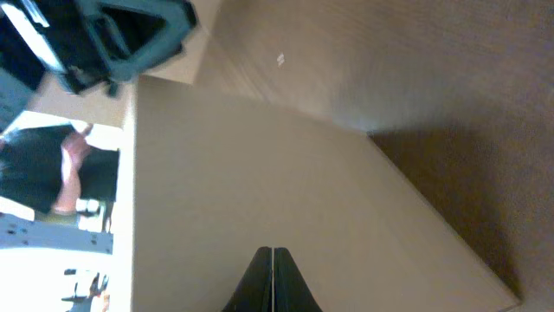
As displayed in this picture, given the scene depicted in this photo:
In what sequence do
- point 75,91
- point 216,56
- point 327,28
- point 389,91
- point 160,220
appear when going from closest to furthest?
point 160,220
point 75,91
point 389,91
point 327,28
point 216,56

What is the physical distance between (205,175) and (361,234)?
0.313 feet

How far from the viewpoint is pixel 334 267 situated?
5.27 inches

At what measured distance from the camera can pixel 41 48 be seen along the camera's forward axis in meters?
0.182

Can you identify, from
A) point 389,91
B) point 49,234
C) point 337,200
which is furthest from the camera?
point 49,234

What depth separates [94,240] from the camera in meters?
0.457

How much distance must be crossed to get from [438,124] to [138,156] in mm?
238

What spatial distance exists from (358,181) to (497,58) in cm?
14.4

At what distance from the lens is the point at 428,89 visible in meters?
0.258

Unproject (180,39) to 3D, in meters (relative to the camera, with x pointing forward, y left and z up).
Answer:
(0.180, 0.061, 0.075)

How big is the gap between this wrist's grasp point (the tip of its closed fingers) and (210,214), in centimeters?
4.3

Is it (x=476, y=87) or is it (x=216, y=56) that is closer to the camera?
(x=476, y=87)

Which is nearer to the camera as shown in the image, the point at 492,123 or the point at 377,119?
the point at 492,123

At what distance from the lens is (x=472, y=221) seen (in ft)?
0.701

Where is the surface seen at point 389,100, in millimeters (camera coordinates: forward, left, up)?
(291, -119, 57)

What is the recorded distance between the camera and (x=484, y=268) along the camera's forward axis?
0.202m

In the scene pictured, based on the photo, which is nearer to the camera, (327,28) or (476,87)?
(476,87)

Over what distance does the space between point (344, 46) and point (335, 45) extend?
0.020 m

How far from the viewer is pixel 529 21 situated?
0.203m

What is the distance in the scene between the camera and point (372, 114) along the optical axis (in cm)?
30.6

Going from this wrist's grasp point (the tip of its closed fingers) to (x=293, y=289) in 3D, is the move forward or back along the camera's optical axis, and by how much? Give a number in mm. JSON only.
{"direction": "back", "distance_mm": 31}

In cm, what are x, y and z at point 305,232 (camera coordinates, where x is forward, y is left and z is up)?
(14.3, -1.6, -3.9)

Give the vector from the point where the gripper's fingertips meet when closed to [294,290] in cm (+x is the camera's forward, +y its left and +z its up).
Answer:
(-3.1, -0.5, 0.4)

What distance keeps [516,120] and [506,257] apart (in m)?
0.098

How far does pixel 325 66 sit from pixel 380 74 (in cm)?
9.7

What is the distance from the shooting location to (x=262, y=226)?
13.3cm

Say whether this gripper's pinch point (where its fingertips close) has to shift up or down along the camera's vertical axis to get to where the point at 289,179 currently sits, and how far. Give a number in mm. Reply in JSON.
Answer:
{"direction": "up", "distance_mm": 20}
